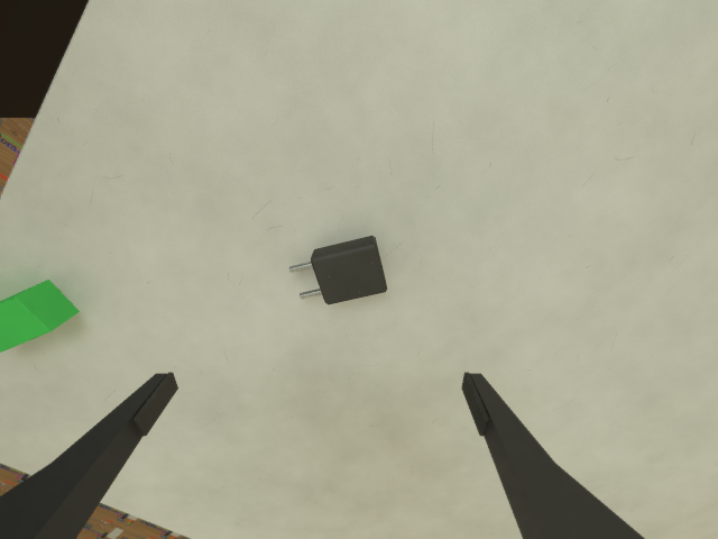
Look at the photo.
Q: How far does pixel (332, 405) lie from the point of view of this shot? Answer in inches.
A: 9.8 inches.
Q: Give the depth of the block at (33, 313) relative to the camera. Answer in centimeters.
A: 18.3 centimeters.
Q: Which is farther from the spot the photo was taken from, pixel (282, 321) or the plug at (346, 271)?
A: Pixel (282, 321).
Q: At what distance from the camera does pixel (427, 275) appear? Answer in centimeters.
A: 20.0 centimeters.
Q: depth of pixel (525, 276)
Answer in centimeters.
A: 20.2 centimeters.
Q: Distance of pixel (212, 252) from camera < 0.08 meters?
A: No.
